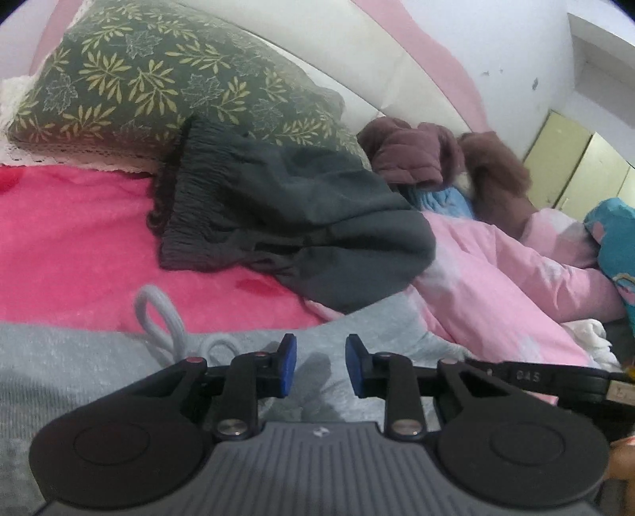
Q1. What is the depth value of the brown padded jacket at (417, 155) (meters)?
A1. Looks like 0.534 meters.

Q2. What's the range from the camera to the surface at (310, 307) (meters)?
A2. Somewhere near 0.245 meters.

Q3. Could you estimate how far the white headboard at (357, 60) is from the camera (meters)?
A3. 0.604 meters, roughly.

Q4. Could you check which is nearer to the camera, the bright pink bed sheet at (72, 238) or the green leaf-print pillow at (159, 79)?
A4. The nearer one is the bright pink bed sheet.

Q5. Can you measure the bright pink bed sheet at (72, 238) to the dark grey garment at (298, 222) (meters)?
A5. About 0.171 meters.

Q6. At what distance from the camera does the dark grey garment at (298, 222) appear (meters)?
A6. About 0.235 meters.

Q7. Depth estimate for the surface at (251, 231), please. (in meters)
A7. 0.232 meters from the camera.

